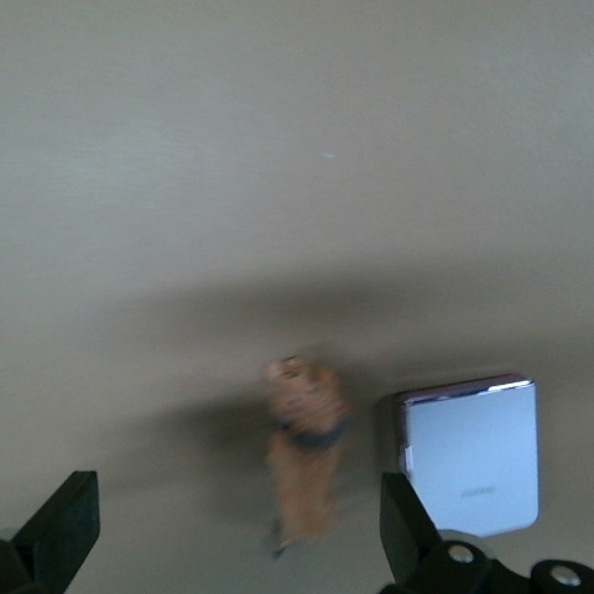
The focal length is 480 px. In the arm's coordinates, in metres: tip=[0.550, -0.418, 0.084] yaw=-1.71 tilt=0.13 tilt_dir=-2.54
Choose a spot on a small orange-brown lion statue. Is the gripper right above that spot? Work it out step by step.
Small orange-brown lion statue: at (312, 415)
Spot straight below the gripper: (236, 388)
Error right in the picture ≈ 0.033 m
Error up in the picture ≈ 0.006 m, after correcting for the viewing angle (in raw pixels, the point is below the landing spot)
Picture right, in the arm's axes = (cos(yaw), sin(yaw)) = (cos(-1.71), sin(-1.71)) = (-0.139, -0.990)
Picture up, in the arm's axes = (-sin(yaw), cos(yaw)) = (0.990, -0.139)
Move = error right * picture right + error up * picture up = 0.033 * (-0.139, -0.990) + 0.006 * (0.990, -0.139) = (0.001, -0.034) m
Target = tip + move = (0.550, -0.418) + (0.001, -0.034) = (0.551, -0.452) m
Distance to move = sqrt(0.001^2 + (-0.034)^2) = 0.034 m
Lined up (within 0.02 m)? 0.034 >= 0.02, so no
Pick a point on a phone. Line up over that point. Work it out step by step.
Phone: at (460, 439)
Spot straight below the gripper: (236, 388)
Error right in the picture ≈ 0.118 m
Error up in the picture ≈ -0.030 m
Picture right, in the arm's axes = (cos(yaw), sin(yaw)) = (cos(-1.71), sin(-1.71)) = (-0.139, -0.990)
Picture up, in the arm's axes = (-sin(yaw), cos(yaw)) = (0.990, -0.139)
Move = error right * picture right + error up * picture up = 0.118 * (-0.139, -0.990) + (-0.030) * (0.990, -0.139) = (-0.046, -0.113) m
Target = tip + move = (0.550, -0.418) + (-0.046, -0.113) = (0.504, -0.531) m
Distance to move = sqrt((-0.046)^2 + (-0.113)^2) = 0.122 m
Lined up before moving (within 0.02 m)? 0.122 >= 0.02, so no
